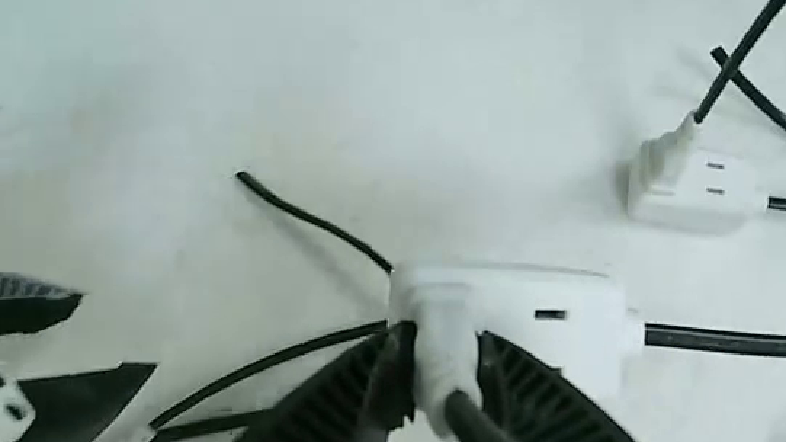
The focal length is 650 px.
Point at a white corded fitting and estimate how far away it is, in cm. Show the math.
Pixel: (692, 186)
Edges: (637, 219), (734, 157)
Span in the image = √((734 - 637)² + (219 - 157)²) = 115 px
True span ≈ 4.5 cm
Depth = focal length × true span / span in the image = 650 × 4.5 / 115 = 25.4 cm
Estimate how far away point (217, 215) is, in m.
0.279
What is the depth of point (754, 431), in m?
0.251
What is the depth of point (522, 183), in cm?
28.6
